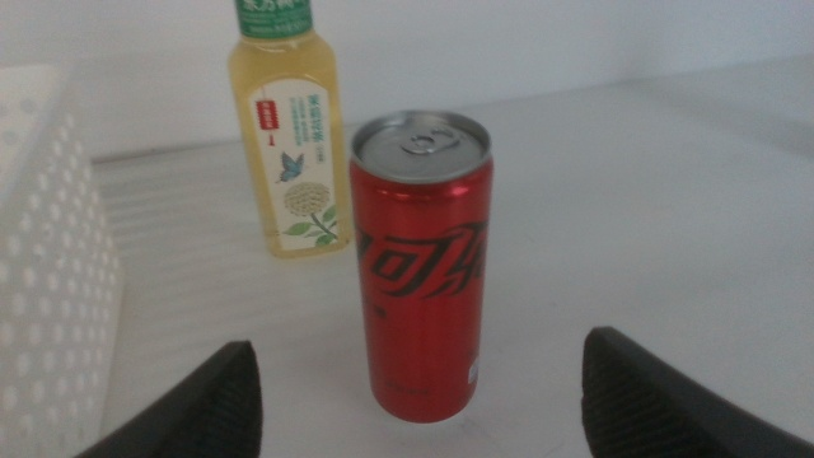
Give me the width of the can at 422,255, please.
52mm
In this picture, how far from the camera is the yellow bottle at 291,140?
340mm
